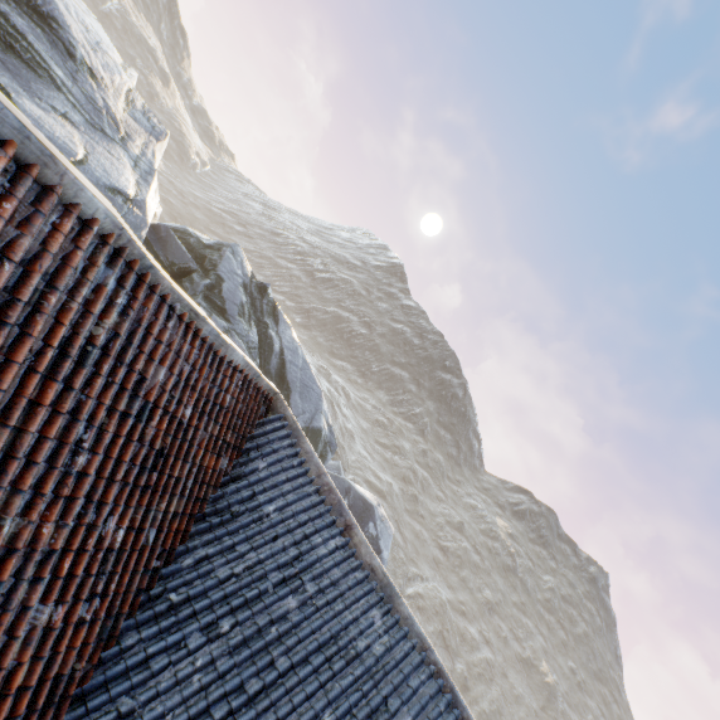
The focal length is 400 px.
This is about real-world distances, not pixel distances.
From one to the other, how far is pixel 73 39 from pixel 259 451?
1804 centimetres

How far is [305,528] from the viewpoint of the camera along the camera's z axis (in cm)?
612

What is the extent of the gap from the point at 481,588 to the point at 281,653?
6700cm

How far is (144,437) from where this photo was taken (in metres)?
4.37

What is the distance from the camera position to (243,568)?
17.5ft

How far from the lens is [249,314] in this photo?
70.9ft

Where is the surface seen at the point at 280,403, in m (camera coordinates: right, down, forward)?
(-1.50, 0.82, 7.45)

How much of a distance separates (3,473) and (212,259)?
20.5 m

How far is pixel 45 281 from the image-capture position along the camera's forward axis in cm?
315

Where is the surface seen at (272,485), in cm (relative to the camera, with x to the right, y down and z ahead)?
(-141, 201, 634)

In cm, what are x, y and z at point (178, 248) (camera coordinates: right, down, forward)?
(-925, -559, 2048)

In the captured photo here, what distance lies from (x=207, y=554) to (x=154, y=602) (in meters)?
0.78

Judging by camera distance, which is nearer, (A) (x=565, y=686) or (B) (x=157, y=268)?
(B) (x=157, y=268)

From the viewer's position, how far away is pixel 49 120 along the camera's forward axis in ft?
43.6

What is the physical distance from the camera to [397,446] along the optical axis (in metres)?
71.9

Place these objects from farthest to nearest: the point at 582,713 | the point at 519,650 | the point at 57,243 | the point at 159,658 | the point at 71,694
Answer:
1. the point at 582,713
2. the point at 519,650
3. the point at 159,658
4. the point at 71,694
5. the point at 57,243

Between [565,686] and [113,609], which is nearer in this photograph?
[113,609]

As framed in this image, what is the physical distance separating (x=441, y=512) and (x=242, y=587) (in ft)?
231

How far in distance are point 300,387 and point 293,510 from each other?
16998 mm

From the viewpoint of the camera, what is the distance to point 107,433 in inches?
152

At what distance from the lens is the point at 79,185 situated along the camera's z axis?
323 centimetres

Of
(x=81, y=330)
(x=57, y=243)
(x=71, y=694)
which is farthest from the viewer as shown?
(x=71, y=694)

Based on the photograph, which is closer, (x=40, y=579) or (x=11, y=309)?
(x=11, y=309)
